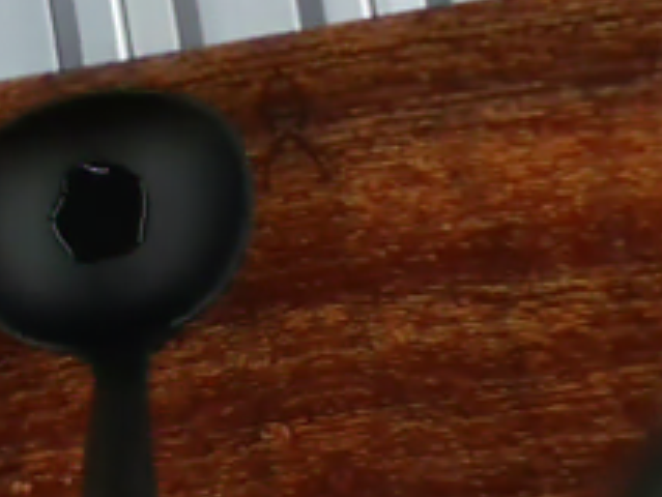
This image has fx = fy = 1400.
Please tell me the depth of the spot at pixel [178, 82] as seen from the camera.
46.0 centimeters
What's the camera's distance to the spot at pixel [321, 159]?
45.8 centimeters
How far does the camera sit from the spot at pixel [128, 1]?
46.3 centimeters
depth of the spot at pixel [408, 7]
46.6 centimeters
